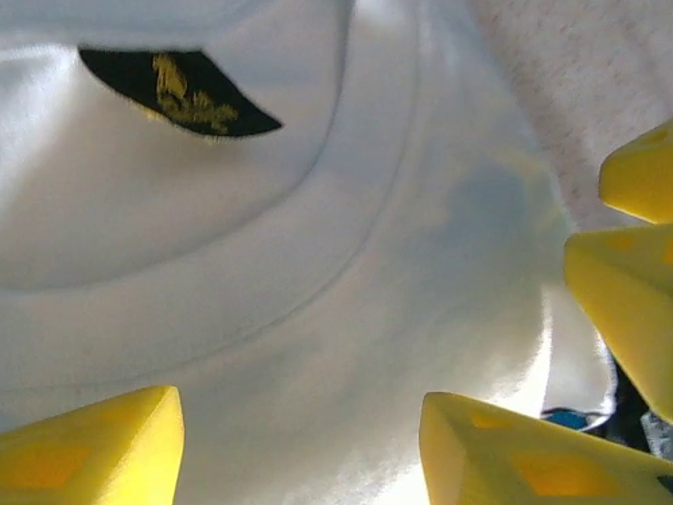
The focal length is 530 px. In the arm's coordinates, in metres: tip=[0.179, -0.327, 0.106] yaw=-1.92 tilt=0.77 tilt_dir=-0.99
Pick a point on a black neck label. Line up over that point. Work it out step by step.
Black neck label: pixel (179, 92)
Going straight down, the gripper lands at: (210, 378)
Error right in the picture ≈ -0.011 m
Error up in the picture ≈ 0.072 m
Picture right, in the arm's axes = (cos(yaw), sin(yaw)) = (cos(-1.92), sin(-1.92)) = (-0.342, -0.940)
Picture up, in the arm's axes = (-sin(yaw), cos(yaw)) = (0.940, -0.342)
Move = error right · picture right + error up · picture up = -0.011 · (-0.342, -0.940) + 0.072 · (0.940, -0.342) = (0.071, -0.014) m
Target = tip + move = (0.179, -0.327) + (0.071, -0.014) = (0.250, -0.341) m
Length of the move = √(0.071² + (-0.014)²) = 0.072 m
Lined up before moving (within 0.02 m)? 0.072 ≥ 0.02, so no
